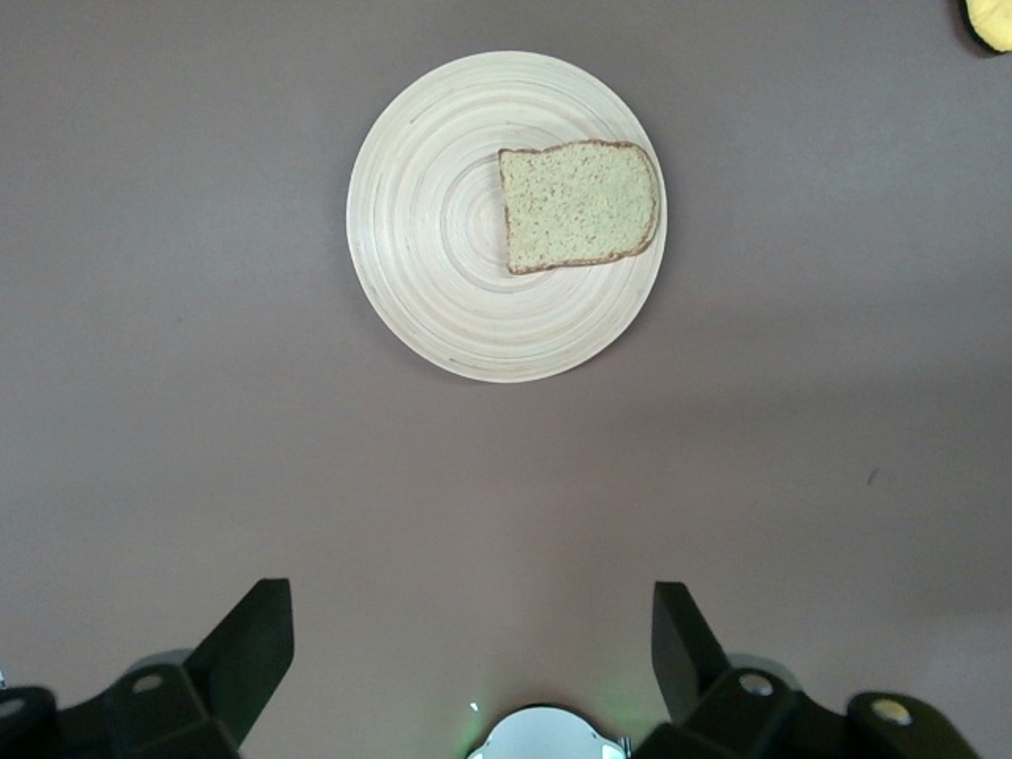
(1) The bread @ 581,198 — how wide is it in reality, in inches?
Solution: 5.6
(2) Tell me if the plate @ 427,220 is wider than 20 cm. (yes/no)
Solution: yes
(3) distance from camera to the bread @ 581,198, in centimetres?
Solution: 56.8
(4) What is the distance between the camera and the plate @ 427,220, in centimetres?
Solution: 60.5
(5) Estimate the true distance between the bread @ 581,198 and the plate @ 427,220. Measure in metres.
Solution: 0.152
